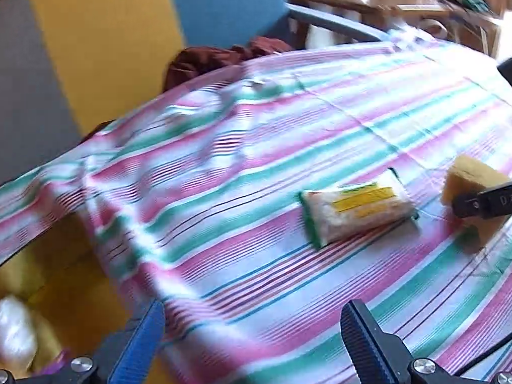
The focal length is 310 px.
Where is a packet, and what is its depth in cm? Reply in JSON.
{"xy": [360, 212], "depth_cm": 24.8}
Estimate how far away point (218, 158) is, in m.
0.34
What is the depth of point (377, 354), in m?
0.08
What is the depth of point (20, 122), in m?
0.69
